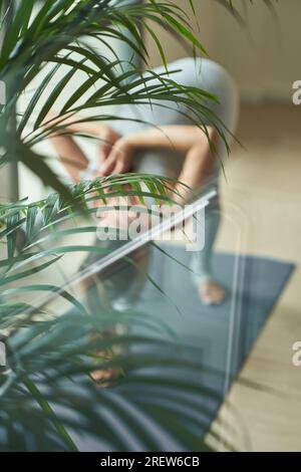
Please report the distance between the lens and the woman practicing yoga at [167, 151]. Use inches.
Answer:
167.1 in
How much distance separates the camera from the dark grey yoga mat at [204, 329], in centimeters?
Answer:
415.2 cm
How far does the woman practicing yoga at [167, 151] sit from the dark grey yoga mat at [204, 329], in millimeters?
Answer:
690 mm
